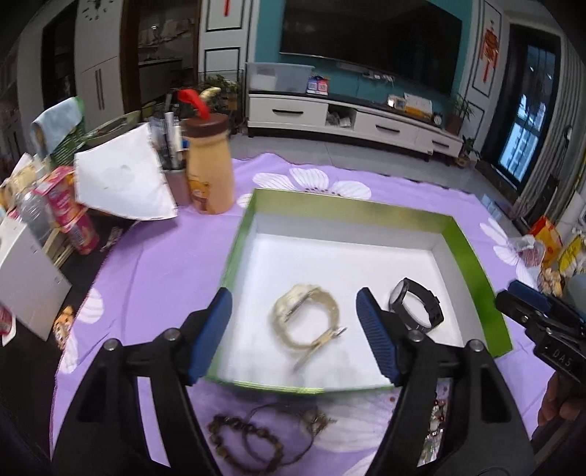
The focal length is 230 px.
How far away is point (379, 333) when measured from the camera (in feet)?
0.27

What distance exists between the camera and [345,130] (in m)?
1.66

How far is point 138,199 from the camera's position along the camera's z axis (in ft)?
0.84

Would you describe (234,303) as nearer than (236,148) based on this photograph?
Yes

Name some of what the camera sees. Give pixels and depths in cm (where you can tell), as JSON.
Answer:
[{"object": "beaded bracelet", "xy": [242, 436]}, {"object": "bottle", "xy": [211, 172], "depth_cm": 28.3}]

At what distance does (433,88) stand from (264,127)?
167.7cm

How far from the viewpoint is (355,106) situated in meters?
1.51

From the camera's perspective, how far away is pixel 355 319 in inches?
8.74

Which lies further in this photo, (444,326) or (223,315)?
(444,326)

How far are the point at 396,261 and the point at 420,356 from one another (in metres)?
0.25

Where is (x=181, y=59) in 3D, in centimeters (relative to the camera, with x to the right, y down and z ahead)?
(-180.2, -278.7, 249.5)

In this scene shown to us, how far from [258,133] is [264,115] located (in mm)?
183

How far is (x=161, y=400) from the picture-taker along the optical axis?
0.04 meters

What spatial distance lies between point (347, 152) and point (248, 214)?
5.409 ft

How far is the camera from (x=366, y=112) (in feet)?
5.04

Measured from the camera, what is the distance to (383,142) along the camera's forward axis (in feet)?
5.64

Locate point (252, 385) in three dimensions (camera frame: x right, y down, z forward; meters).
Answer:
(-0.024, 0.090, 0.109)
